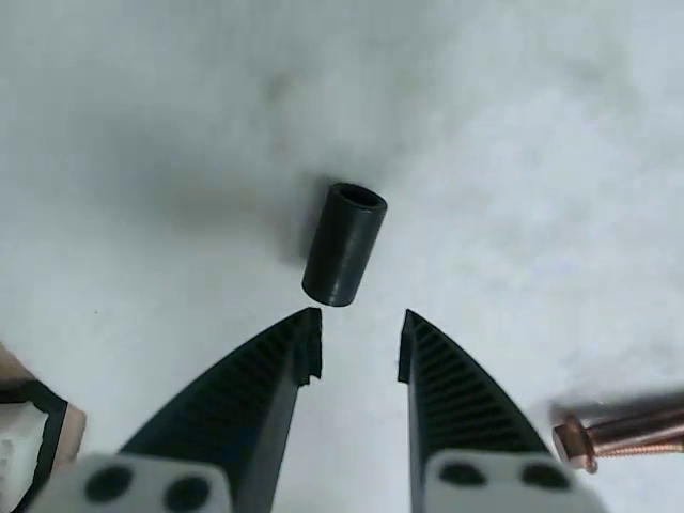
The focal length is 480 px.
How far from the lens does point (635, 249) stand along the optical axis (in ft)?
0.50

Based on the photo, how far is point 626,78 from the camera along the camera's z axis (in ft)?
0.42

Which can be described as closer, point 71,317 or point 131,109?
point 131,109

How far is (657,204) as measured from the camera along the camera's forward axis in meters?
0.14

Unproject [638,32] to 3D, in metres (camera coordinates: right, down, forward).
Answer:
(0.073, -0.057, 0.122)

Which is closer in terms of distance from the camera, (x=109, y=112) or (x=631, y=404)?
(x=109, y=112)

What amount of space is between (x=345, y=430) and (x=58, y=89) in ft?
0.50

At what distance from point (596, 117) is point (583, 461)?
11.9cm

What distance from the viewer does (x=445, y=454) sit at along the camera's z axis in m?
0.08

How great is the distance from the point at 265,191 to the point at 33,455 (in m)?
0.15

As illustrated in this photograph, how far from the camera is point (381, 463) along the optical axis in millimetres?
200

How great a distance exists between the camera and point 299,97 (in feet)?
0.43

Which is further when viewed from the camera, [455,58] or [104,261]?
[104,261]

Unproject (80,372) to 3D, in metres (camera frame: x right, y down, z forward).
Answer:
(-0.102, 0.044, 0.183)

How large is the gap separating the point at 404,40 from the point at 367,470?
0.541 feet

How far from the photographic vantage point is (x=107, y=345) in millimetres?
176

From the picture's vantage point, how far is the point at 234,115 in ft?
0.44
